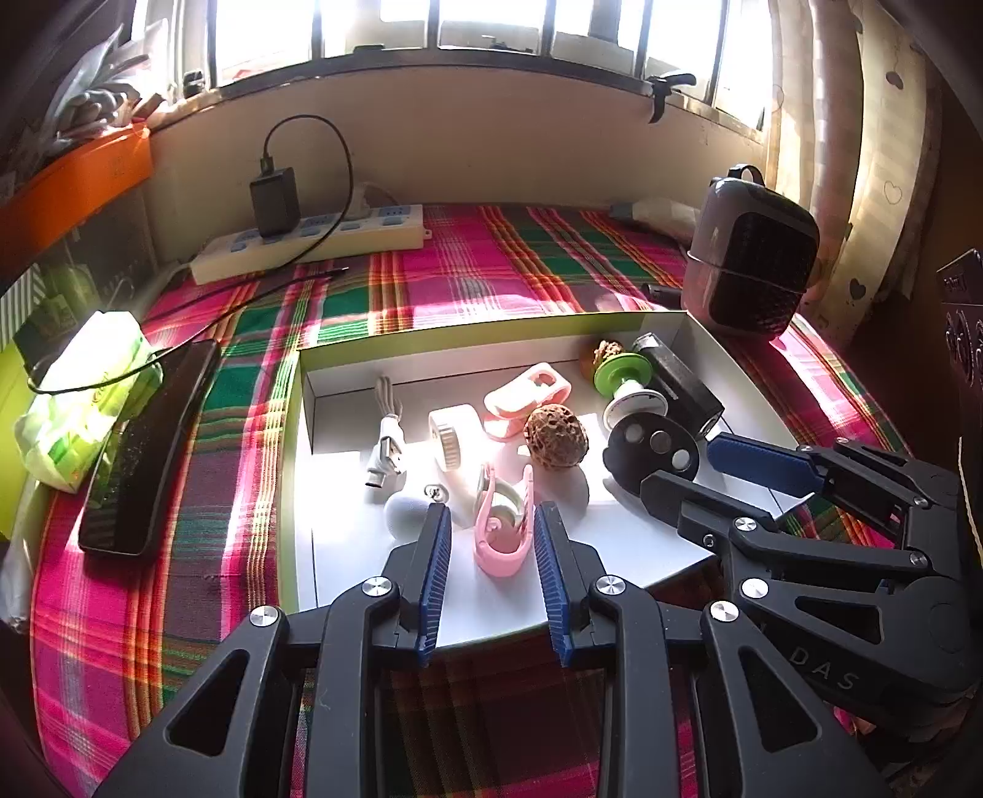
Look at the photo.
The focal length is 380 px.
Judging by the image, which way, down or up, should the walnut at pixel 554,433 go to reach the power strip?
Up
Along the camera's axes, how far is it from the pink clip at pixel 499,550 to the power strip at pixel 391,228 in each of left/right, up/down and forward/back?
Left by 9.7 cm, up by 22.7 cm, forward by 17.4 cm
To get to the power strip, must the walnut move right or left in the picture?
Left
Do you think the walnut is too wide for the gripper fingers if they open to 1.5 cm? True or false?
True
